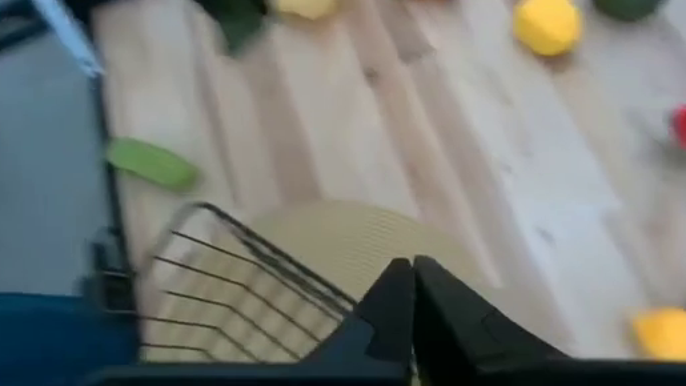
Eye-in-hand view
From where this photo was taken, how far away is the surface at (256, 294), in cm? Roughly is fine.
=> 45 centimetres.
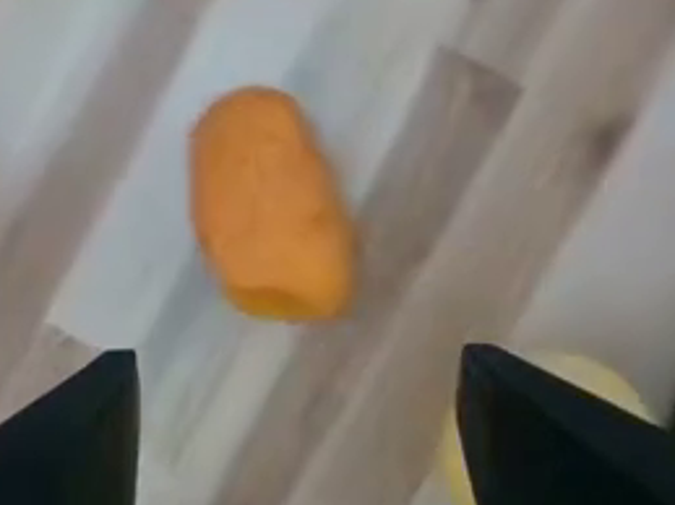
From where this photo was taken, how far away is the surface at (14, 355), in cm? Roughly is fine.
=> 36 centimetres.
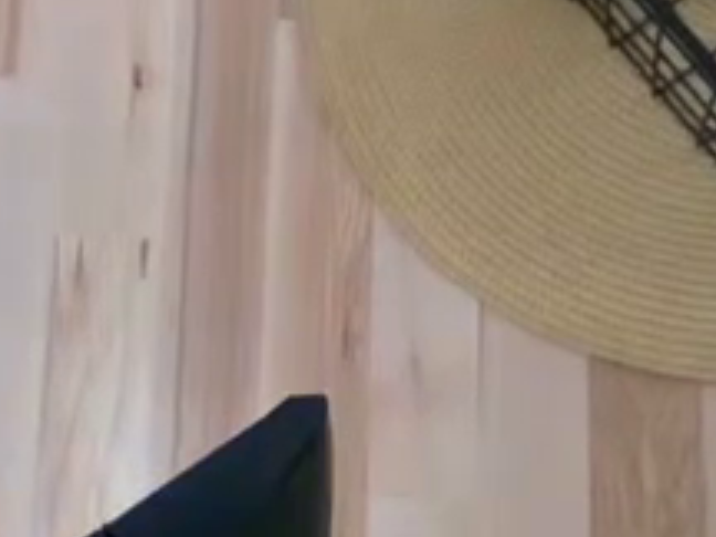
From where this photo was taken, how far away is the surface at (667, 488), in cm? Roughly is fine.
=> 42 centimetres.
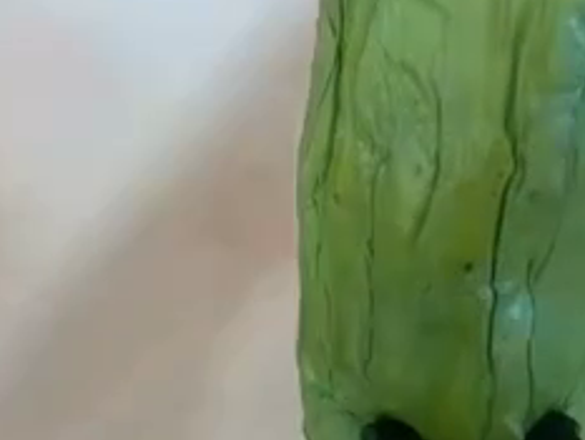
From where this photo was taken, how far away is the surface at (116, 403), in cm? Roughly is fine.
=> 26 centimetres.
